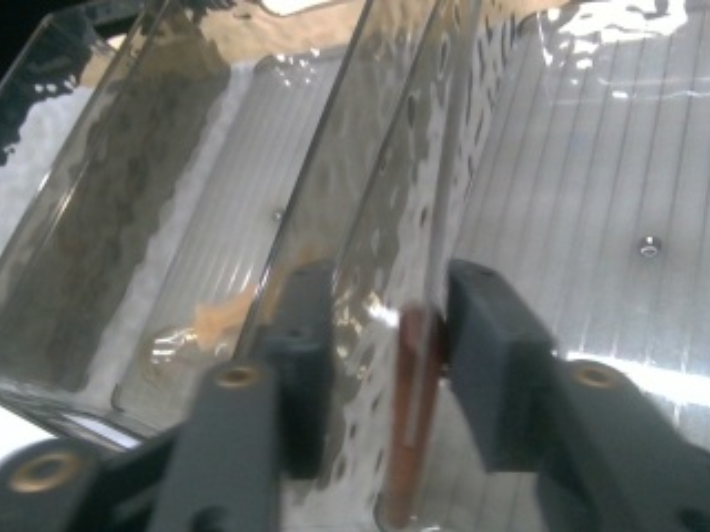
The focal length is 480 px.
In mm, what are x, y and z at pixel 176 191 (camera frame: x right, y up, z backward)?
(-112, 46, -300)

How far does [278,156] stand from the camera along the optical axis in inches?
11.61

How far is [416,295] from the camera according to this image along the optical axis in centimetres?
18.6

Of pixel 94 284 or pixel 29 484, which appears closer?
pixel 29 484

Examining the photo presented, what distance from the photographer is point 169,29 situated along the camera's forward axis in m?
0.288

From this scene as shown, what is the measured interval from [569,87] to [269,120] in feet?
0.589

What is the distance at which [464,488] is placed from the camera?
0.174 metres

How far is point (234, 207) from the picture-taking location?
0.966 feet

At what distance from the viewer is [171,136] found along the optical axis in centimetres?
29.4

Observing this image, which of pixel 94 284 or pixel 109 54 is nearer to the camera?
pixel 94 284

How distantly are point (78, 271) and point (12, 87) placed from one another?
21.6 centimetres

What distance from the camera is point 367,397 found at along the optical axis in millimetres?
162

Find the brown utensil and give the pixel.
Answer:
[413,408]

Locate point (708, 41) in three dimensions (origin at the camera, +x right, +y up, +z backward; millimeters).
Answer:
(148, 94, -202)

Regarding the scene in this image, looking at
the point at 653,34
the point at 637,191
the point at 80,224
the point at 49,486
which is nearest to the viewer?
the point at 49,486

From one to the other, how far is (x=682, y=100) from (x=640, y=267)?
0.076 m

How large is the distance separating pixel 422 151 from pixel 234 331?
0.138 metres

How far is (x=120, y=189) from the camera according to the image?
0.268m
